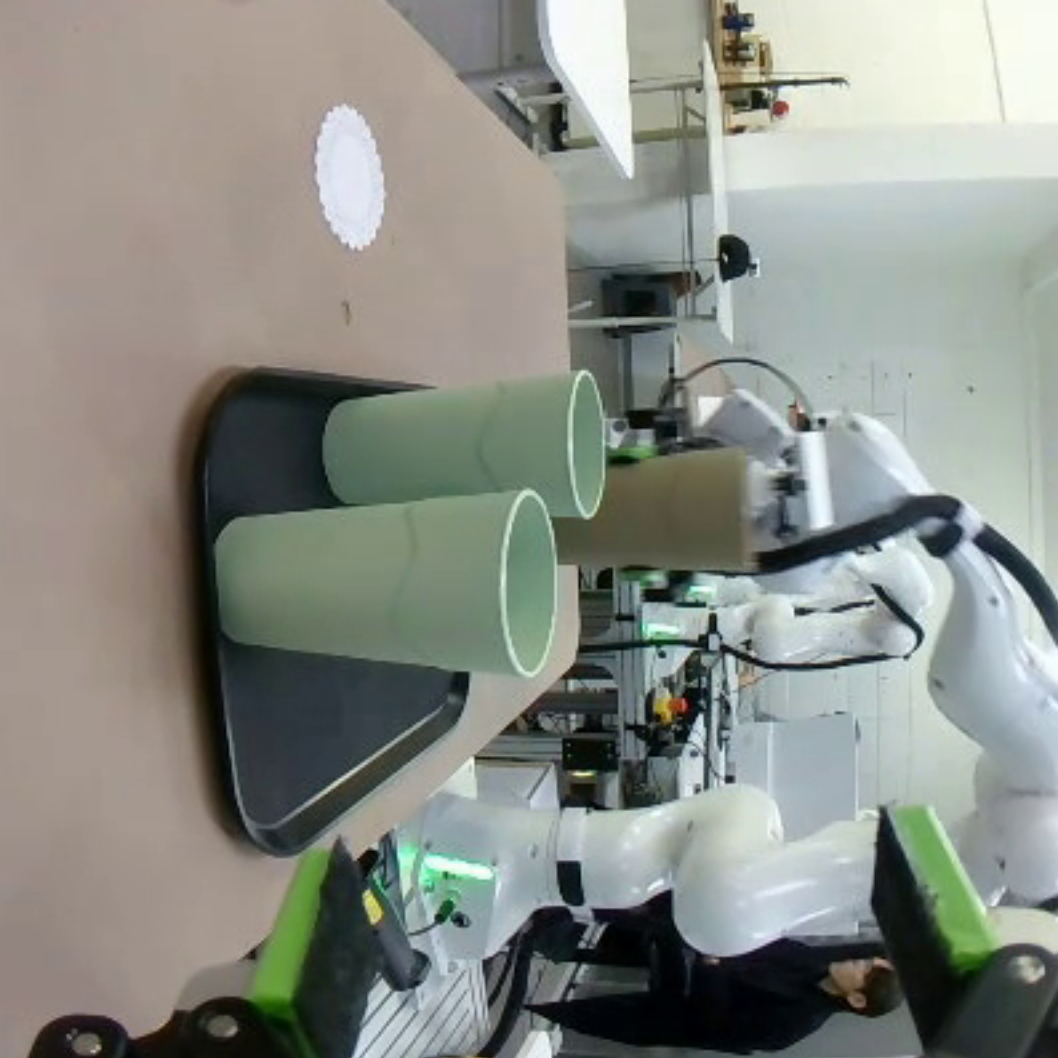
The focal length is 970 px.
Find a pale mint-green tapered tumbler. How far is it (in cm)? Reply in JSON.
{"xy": [441, 584], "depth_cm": 40.7}
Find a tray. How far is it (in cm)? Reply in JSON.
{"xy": [310, 726], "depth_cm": 53.3}
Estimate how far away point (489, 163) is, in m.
0.878
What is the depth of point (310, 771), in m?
0.528
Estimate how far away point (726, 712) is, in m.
2.953
